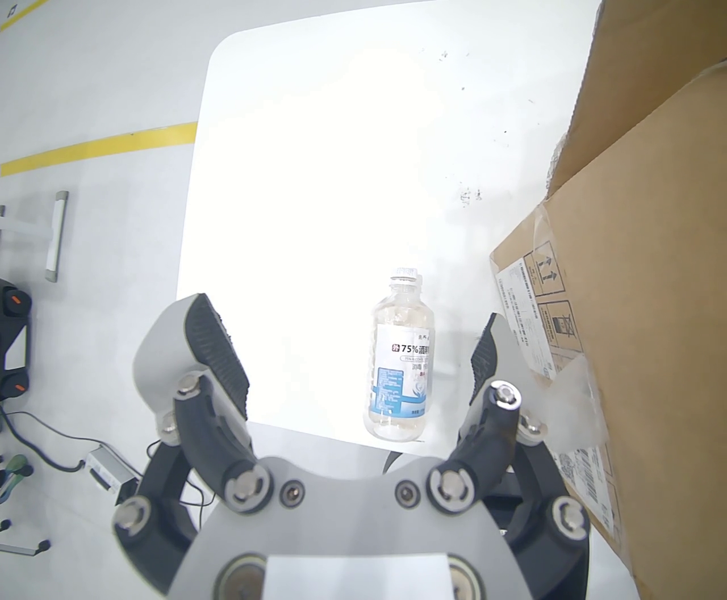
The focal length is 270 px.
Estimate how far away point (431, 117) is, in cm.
33.5
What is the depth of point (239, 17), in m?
1.123
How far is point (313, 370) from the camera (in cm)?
35.3
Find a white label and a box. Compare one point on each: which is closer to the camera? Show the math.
White label: pixel (402, 349), depth ~ 26.8 cm
Box: pixel (614, 271), depth ~ 11.4 cm
Depths: 11.4 < 26.8
Closer: box
